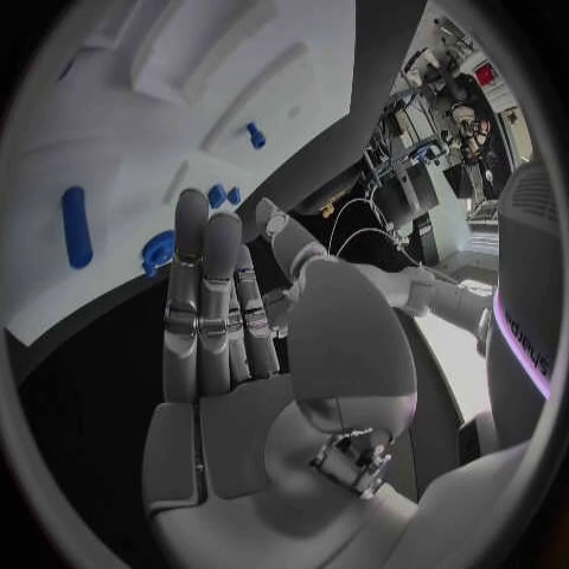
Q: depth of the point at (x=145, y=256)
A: 175 millimeters
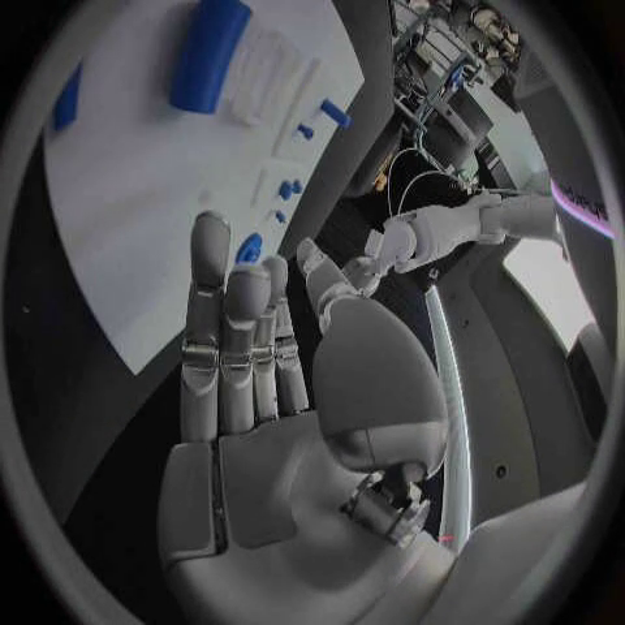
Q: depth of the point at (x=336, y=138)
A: 297 millimeters
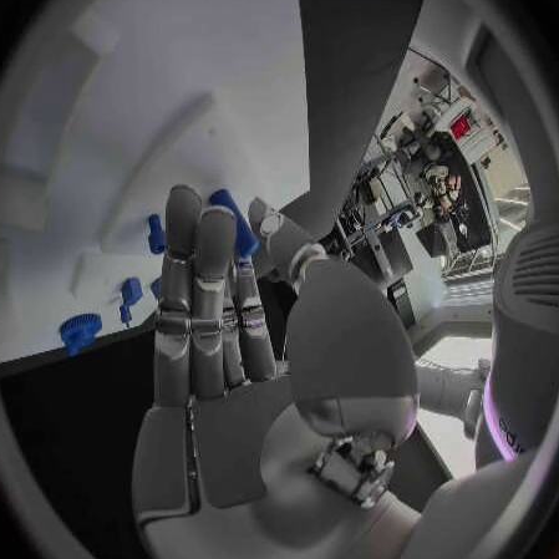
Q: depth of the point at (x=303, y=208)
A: 265 millimeters
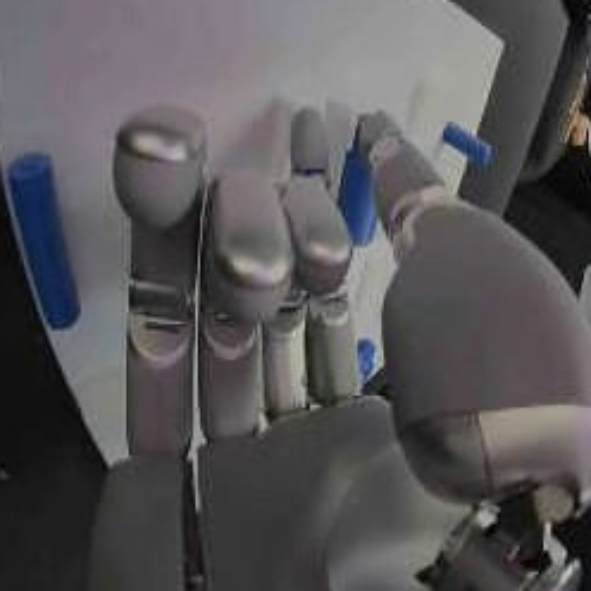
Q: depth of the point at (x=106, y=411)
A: 166 millimeters
